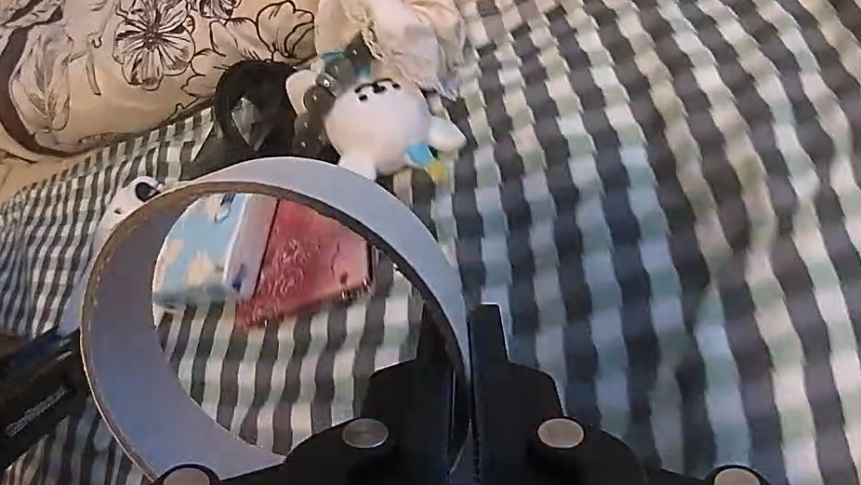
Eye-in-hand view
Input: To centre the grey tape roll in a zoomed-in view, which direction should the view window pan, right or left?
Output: left
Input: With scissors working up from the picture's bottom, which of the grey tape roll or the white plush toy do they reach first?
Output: the grey tape roll
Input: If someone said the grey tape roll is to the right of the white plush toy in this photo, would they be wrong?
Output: yes
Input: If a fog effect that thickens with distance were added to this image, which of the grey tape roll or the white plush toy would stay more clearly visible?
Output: the grey tape roll
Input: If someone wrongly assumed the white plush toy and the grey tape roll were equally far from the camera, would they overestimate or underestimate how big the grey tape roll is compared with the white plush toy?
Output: overestimate
